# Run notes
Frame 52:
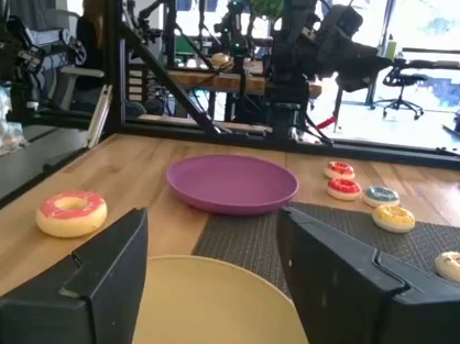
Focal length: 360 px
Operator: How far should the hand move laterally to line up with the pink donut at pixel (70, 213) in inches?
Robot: left by 5.7
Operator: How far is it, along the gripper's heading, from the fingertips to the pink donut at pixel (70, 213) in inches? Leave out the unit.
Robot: 11.0
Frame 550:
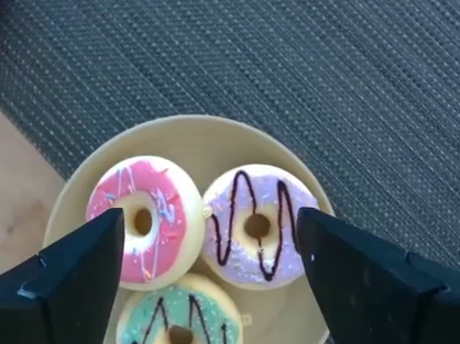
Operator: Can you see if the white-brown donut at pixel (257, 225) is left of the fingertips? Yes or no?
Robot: No
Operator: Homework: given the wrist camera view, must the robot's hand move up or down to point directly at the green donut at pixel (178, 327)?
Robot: down
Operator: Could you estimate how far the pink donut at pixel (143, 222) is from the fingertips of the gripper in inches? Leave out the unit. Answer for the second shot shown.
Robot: 5.0
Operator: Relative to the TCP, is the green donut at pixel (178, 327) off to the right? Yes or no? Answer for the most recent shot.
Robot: No
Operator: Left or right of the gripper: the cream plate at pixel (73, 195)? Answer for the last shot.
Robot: left
